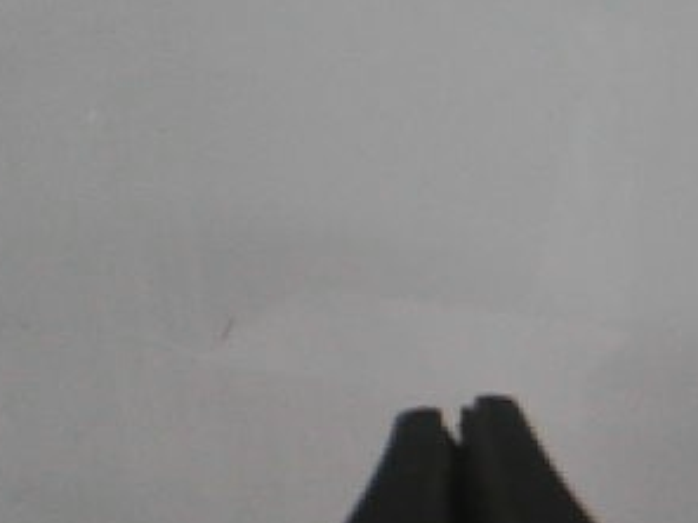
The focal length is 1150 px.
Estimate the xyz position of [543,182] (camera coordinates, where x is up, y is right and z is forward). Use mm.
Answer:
(13, 33, 191)

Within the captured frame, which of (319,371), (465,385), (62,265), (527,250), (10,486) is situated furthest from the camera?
(10,486)

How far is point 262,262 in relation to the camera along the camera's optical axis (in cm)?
23.8

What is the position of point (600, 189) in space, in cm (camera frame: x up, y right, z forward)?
(1.2, 4.1, 18.6)

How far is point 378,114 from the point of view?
0.675ft

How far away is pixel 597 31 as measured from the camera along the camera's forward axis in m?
0.17

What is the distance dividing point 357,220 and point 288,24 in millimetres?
39

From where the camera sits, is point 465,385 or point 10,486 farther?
point 10,486

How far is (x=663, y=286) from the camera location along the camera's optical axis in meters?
0.19

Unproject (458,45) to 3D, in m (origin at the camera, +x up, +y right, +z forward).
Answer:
(0.036, 0.018, 0.191)

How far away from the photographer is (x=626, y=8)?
170 millimetres

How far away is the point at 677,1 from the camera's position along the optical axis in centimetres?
16.5

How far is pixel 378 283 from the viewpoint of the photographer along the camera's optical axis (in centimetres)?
22.2

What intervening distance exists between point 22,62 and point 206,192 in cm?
5.3

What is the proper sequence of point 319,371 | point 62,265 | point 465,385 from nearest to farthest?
1. point 465,385
2. point 319,371
3. point 62,265

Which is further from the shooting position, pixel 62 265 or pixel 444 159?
pixel 62 265

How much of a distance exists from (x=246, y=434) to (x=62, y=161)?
0.07m

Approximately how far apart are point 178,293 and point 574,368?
0.10m

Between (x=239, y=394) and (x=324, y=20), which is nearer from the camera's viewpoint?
(x=324, y=20)

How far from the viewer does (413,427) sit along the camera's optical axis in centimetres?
10.8

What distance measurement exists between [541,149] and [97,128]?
4.16 inches

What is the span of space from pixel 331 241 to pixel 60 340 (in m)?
0.09

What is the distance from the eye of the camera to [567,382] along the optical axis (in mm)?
205
